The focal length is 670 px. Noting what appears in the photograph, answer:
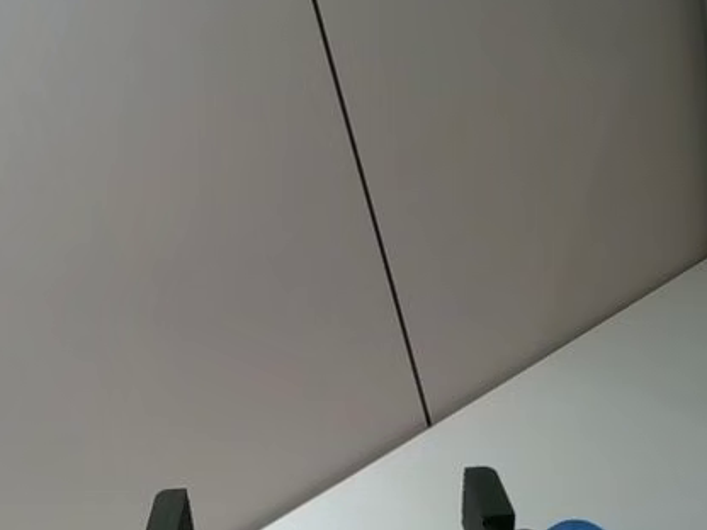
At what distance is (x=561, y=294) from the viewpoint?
0.683m

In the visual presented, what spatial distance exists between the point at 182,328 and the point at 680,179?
22.40 inches

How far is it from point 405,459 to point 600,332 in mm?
263

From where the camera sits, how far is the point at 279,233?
51.0 centimetres

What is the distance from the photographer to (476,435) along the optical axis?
57.7 cm

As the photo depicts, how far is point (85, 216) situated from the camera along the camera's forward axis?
1.418 feet

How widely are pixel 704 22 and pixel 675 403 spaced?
0.421 m

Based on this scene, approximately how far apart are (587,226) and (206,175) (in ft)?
1.316

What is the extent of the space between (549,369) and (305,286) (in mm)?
271

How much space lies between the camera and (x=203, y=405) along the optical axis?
1.616ft

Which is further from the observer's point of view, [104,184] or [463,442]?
[463,442]

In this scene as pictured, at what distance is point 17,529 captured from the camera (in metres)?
0.429

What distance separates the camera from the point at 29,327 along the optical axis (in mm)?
420

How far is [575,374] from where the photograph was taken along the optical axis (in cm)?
63.2

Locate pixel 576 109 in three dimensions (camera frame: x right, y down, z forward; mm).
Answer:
(212, -148, 657)

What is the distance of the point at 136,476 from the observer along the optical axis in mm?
471

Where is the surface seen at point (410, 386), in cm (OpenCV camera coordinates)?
(5.0, 10.8, 59.7)

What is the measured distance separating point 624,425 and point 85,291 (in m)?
0.423

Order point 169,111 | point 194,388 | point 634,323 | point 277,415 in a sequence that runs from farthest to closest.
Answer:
point 634,323
point 277,415
point 194,388
point 169,111

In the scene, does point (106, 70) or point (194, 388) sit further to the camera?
point (194, 388)

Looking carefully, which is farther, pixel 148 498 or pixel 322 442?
pixel 322 442

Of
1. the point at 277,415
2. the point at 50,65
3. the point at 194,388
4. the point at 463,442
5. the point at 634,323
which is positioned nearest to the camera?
the point at 50,65

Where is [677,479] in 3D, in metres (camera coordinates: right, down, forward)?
(0.223, 0.149, 0.474)
